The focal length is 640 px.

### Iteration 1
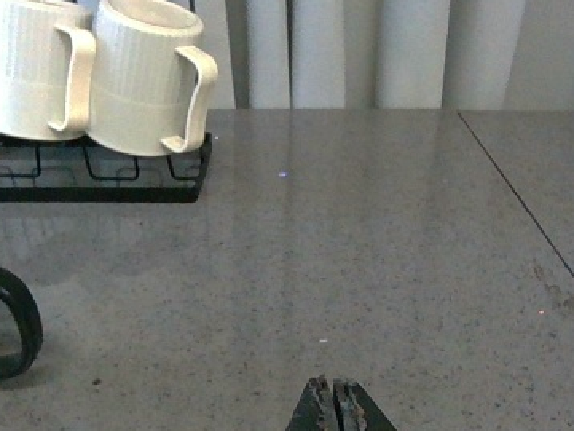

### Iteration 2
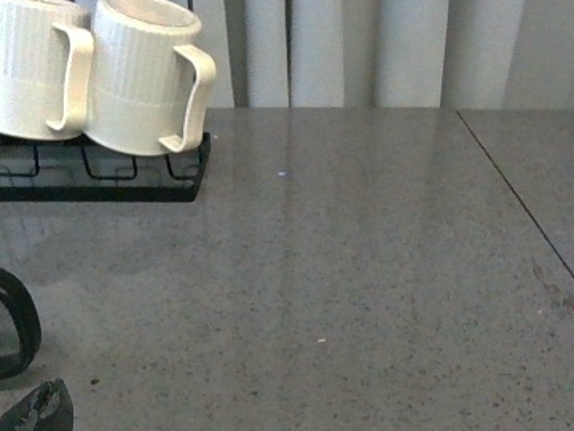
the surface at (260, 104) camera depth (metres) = 0.758
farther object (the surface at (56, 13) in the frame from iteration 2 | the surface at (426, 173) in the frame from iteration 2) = surface at (426, 173) in the frame from iteration 2
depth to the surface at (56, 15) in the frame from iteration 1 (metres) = 0.453
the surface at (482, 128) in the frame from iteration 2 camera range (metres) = 0.686
